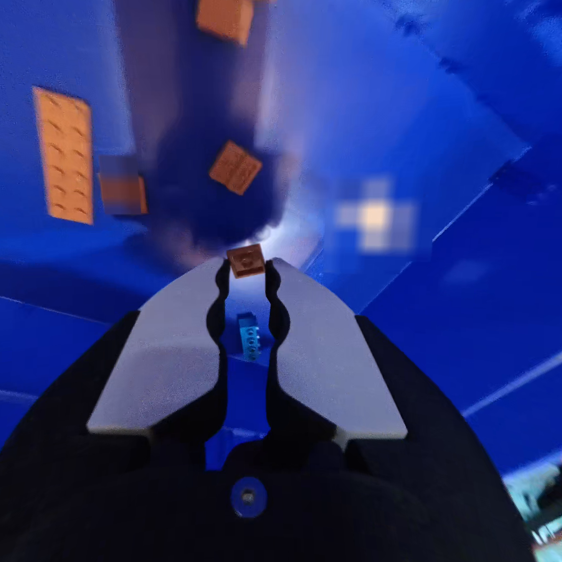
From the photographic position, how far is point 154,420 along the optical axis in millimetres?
62

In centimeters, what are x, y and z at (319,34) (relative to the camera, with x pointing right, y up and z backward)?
(1.1, 8.4, -10.7)

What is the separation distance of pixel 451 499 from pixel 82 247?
0.16 meters

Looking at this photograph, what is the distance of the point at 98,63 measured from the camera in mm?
97

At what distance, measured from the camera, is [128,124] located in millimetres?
111

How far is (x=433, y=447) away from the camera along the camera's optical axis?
0.07m

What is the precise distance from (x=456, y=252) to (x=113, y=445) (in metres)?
0.17

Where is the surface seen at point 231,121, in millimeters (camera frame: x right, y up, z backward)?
(-21, 62, -118)

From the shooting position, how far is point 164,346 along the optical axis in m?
0.08

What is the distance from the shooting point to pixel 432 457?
6.4 cm

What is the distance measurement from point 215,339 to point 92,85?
0.10 metres

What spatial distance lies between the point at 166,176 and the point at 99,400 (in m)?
0.09

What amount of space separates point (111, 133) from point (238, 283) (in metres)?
0.09

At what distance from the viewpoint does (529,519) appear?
195.2 centimetres

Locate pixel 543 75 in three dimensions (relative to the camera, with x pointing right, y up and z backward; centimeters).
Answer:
(7.1, 5.7, -9.5)

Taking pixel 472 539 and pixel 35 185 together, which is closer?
pixel 472 539

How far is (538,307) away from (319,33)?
13.1cm

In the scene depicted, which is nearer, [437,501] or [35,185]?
[437,501]

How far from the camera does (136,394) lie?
0.218 ft

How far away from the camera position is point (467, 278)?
0.16m
